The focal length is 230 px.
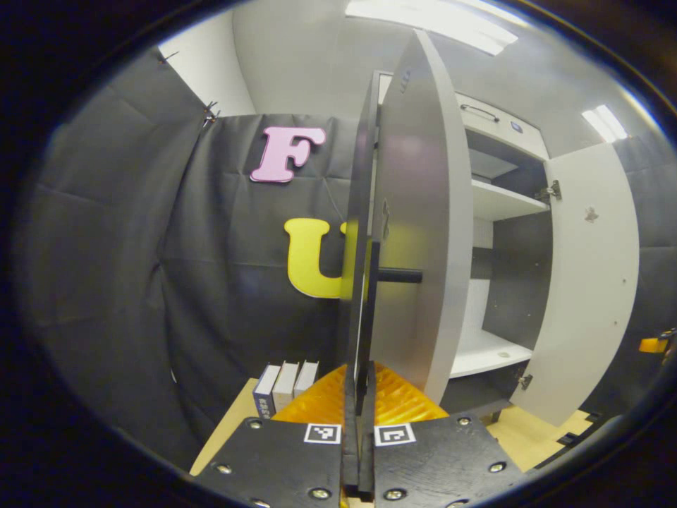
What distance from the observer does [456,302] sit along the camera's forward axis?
0.118 metres

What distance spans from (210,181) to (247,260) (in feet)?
1.369

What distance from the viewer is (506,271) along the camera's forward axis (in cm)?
56.9

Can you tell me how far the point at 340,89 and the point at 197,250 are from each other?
5.387ft

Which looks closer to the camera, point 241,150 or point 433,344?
point 433,344

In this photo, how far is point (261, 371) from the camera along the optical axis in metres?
0.733

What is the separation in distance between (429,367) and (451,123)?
7.82 inches

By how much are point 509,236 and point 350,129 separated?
31.83 inches

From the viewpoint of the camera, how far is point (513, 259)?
0.546 meters

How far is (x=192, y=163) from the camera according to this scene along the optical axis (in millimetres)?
766

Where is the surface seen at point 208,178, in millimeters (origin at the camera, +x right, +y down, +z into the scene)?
(-550, -357, 779)

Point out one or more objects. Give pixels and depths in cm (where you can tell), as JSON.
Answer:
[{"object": "wooden floor", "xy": [230, 422]}, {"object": "shoe cabinet", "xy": [508, 204], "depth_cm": 45.4}]

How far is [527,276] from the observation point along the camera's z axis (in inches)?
18.54

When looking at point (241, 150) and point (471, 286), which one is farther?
point (241, 150)

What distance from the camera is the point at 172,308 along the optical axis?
0.691 meters

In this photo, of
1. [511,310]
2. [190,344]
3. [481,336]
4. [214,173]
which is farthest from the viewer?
[214,173]

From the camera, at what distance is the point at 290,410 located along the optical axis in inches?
3.11

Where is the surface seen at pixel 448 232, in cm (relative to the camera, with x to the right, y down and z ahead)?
(6.6, -1.5, 12.3)
